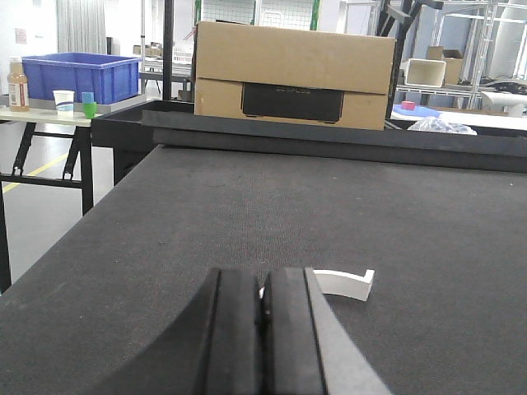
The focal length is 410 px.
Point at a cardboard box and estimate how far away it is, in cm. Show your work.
Location: (275, 74)
Endpoints: (194, 67), (388, 85)
Apparent span = √((388 - 194)² + (85 - 67)²) = 195 px
Physical span ≈ 45.8 cm
Depth = focal length × physical span / apparent span = 410 × 45.8 / 195 = 96.3 cm
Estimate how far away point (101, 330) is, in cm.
34.9
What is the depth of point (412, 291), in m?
0.441
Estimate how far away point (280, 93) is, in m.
0.950
